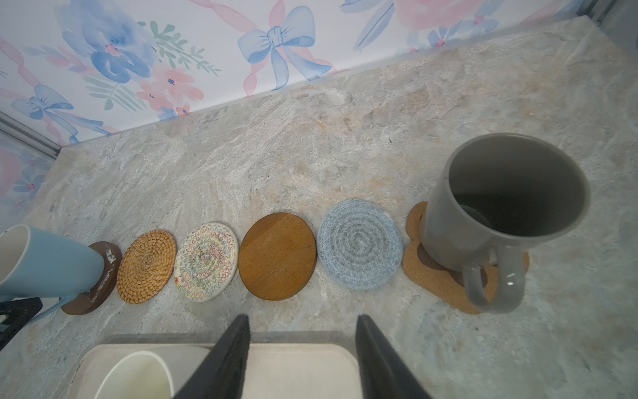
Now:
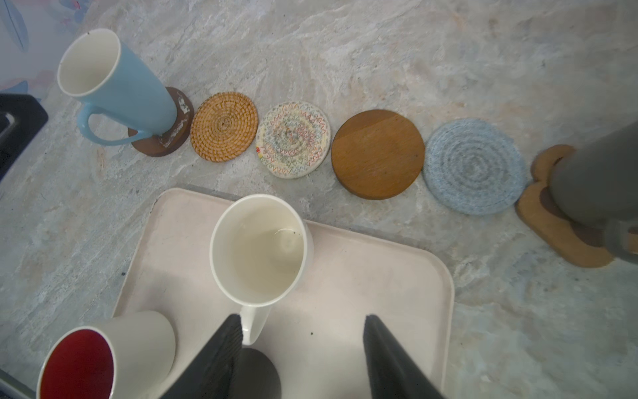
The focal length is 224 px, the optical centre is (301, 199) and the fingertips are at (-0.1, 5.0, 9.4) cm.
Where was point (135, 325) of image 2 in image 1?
out of view
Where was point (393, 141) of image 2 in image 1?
[287, 239]
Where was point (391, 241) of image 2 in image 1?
[302, 343]
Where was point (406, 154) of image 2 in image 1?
[300, 248]
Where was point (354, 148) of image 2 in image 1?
[256, 255]
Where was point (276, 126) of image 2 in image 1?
[191, 252]
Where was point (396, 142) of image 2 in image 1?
[291, 238]
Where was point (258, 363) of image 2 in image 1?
out of view
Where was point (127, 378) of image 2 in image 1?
out of view
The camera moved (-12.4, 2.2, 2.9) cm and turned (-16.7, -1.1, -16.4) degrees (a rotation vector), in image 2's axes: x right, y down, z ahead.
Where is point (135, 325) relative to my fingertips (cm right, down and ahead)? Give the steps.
In image 1: out of view, so can't triangulate
Depth ≈ 24.0 cm
Right of the camera ≈ -17.8 cm
Down from the camera ≈ 12.7 cm
From the fingertips = (right, down, depth) - fingertips = (-17.8, 12.7, 24.0) - (-0.1, 5.0, 9.4) = (-17.7, 7.7, 14.6) cm
Between the fingers? no
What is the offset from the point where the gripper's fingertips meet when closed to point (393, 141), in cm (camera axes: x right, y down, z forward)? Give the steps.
In image 1: (287, 239)
Lens distortion: small
With the camera's turn undone = (287, 239) rotated by (16.7, 1.1, 16.4) degrees = (290, 169)
Parallax in x = 290 - 393 = -103 px
Pixels from centre = 290 - 301 = -11 px
Depth = (focal length * move right - pixels from centre * move ahead) / parallax = (224 * (-12.4) - (-11) * 2.9) / (-103) = (-2777.6 - (-31.9)) / (-103) = -2745.7 / (-103) = 26.7 cm
Right of the camera ≈ 10.9 cm
Down from the camera ≈ -6.5 cm
From the fingertips = (right, down, depth) - fingertips = (10.9, -6.5, 26.7) - (-0.1, 5.0, 9.4) = (11.0, -11.5, 17.3) cm
Between the fingers? no
